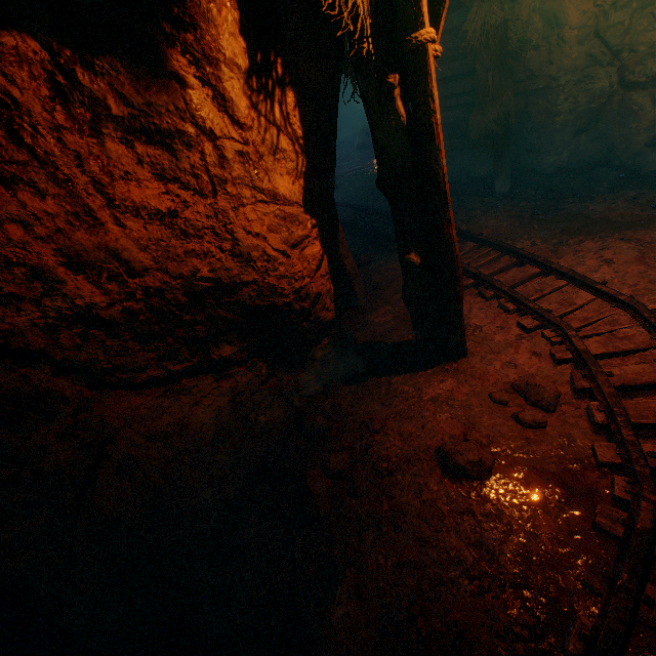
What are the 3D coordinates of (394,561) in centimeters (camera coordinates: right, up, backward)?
(51, -180, -253)

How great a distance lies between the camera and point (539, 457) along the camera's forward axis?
278 centimetres

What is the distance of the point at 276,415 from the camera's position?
3.70 metres

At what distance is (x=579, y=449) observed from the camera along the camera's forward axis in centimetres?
274

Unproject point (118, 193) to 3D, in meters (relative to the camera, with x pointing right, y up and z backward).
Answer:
(-1.23, 0.79, -1.92)

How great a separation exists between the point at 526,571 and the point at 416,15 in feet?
12.3

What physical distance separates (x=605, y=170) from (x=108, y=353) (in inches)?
318

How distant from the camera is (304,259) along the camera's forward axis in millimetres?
2877

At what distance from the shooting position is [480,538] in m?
2.46

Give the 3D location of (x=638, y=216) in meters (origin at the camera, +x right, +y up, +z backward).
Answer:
(4.59, 1.64, -4.85)

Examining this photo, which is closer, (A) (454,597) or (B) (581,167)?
(A) (454,597)

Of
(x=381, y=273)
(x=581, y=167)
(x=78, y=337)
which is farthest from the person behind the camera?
(x=581, y=167)

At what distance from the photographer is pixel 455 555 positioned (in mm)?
2436

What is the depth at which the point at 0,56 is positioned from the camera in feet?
4.91

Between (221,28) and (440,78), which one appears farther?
(440,78)

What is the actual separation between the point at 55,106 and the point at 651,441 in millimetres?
4603

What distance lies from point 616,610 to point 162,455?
3.23 m

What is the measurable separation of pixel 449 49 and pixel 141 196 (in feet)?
23.7

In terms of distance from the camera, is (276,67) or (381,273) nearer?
(276,67)

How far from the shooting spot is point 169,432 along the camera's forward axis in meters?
2.80

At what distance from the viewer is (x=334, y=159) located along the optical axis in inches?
117

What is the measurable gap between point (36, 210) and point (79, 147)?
41 cm

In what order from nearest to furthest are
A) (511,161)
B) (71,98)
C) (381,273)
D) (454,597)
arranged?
(71,98) → (454,597) → (381,273) → (511,161)
